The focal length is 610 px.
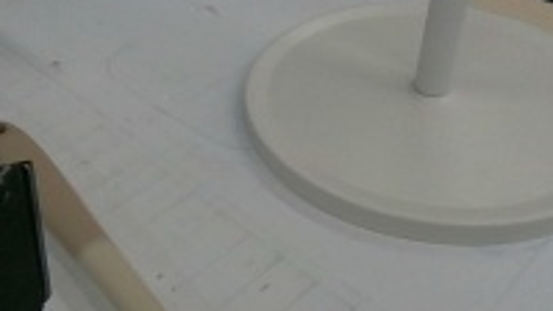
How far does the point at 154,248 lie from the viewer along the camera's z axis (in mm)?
264

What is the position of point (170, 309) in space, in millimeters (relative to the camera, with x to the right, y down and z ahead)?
(-42, 62, 240)

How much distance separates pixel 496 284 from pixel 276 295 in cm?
9.0

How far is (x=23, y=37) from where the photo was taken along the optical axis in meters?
0.41

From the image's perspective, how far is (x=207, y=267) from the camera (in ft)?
0.84

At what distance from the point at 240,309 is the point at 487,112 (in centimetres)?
16.9

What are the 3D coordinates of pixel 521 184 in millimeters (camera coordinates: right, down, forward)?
(111, 13, 275)

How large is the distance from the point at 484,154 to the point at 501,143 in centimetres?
1.3

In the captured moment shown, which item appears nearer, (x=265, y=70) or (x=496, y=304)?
(x=496, y=304)

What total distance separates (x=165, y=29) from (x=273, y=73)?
10.9 centimetres

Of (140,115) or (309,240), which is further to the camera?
(140,115)

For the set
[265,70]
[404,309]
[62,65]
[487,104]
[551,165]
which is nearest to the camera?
[404,309]

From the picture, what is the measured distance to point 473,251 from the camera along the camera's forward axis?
0.26 metres

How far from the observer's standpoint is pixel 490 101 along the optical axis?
325 millimetres

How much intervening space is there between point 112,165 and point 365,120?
0.433 feet

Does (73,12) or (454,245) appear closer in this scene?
(454,245)

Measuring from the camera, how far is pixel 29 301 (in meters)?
0.08

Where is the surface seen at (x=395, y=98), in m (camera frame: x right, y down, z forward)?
(0.064, -0.031, 0.329)

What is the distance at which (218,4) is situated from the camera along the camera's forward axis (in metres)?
0.45

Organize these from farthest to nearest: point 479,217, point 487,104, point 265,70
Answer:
point 265,70, point 487,104, point 479,217

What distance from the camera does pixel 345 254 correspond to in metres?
0.26

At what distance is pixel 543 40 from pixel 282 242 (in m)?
0.22

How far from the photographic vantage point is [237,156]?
0.31 m
